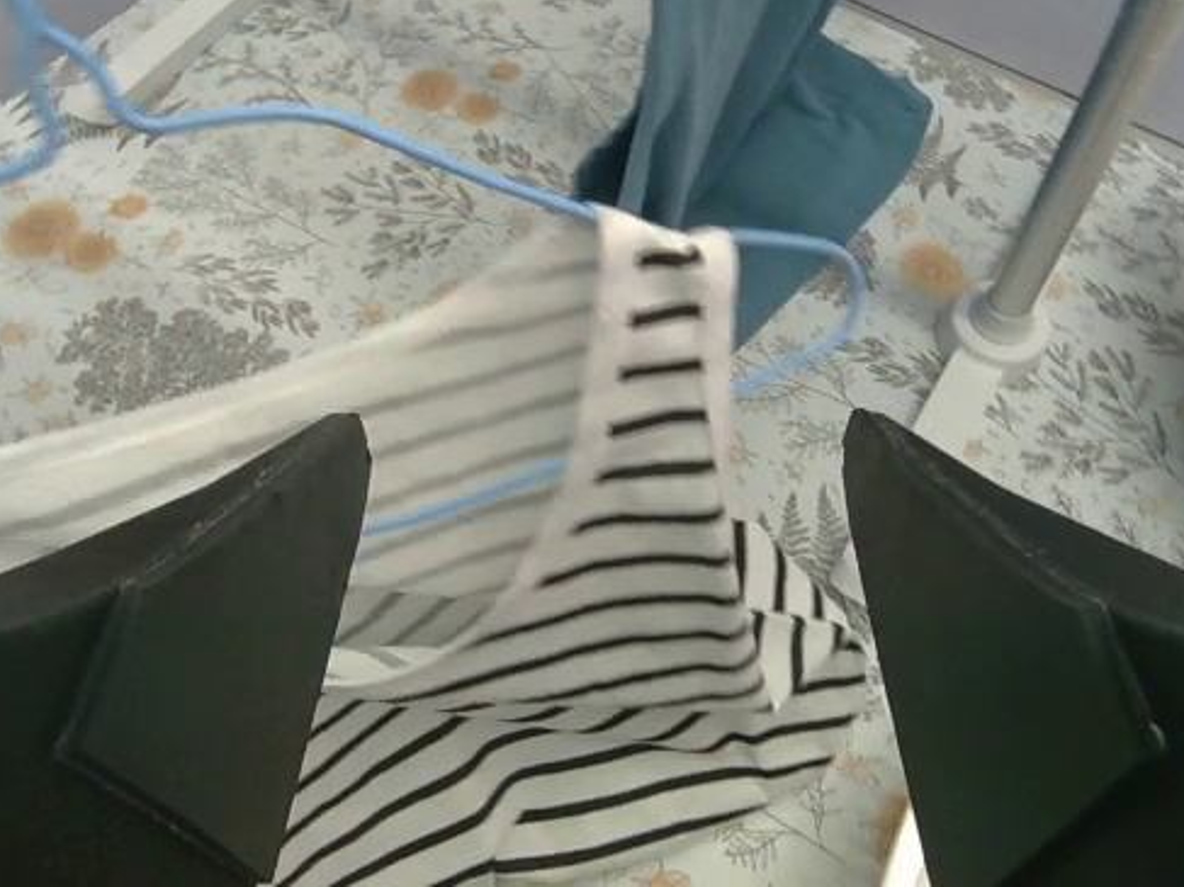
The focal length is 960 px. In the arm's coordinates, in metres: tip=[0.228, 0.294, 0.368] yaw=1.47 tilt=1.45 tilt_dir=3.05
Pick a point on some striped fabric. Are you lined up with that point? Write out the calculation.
Striped fabric: pixel (589, 669)
Going straight down, the gripper lands at: (625, 756)
Offset right in the picture ≈ -0.011 m
Offset up in the picture ≈ 0.012 m
Picture right, in the arm's axes = (cos(yaw), sin(yaw)) = (cos(1.47), sin(1.47)) = (0.101, 0.995)
Picture up, in the arm's axes = (-sin(yaw), cos(yaw)) = (-0.995, 0.101)
Move = offset right * picture right + offset up * picture up = -0.011 * (0.101, 0.995) + 0.012 * (-0.995, 0.101) = (-0.013, -0.010) m
New position = tip + move = (0.228, 0.294) + (-0.013, -0.010) = (0.215, 0.284) m
Distance to move = sqrt((-0.013)^2 + (-0.010)^2) = 0.016 m
Lined up (within 0.02 m)? 0.016 < 0.02, so yes
